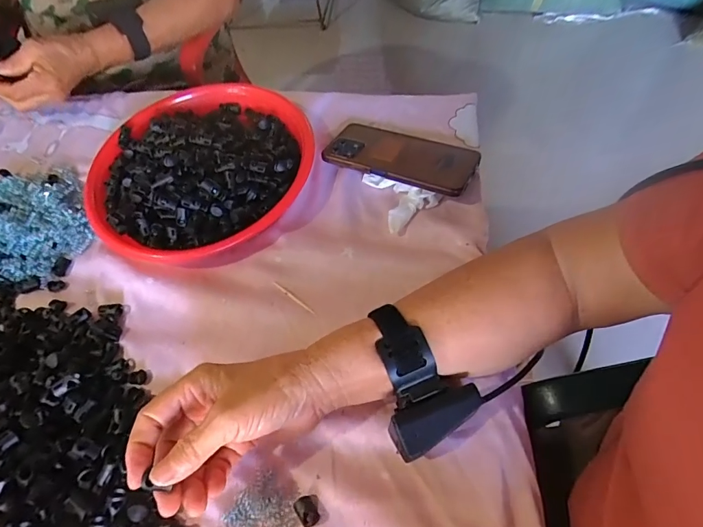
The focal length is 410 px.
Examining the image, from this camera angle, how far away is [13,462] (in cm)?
30.0

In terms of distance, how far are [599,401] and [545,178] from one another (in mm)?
1655

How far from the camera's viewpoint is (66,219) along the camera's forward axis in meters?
0.449

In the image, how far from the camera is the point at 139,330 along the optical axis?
15.33 inches

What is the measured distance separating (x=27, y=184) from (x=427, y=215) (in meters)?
0.456

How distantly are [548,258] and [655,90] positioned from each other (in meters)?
1.612

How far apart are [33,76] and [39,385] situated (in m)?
0.394

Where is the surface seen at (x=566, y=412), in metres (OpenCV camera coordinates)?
(0.181, 0.125, 0.342)

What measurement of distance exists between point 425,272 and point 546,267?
0.360ft

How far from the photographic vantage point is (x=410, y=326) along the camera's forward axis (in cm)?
30.0

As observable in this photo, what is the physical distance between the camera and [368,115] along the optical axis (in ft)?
1.685

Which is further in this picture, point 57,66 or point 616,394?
point 57,66

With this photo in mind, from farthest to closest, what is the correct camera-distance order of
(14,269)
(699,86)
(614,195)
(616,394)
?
(614,195) → (699,86) → (14,269) → (616,394)

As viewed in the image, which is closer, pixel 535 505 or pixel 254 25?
pixel 535 505

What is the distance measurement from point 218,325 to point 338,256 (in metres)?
0.130

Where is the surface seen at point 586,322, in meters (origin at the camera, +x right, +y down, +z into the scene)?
(0.186, 0.047, 0.323)

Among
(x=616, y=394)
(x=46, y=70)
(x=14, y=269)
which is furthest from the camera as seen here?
(x=46, y=70)

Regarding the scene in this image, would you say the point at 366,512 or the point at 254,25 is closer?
the point at 366,512

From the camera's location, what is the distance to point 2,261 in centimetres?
42.3

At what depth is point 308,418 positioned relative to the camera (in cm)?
28.9

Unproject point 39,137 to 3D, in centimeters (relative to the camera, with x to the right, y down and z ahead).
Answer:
(-42.3, -17.1, 55.1)

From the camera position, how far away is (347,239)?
1.352 feet

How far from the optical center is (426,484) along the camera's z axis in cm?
30.2
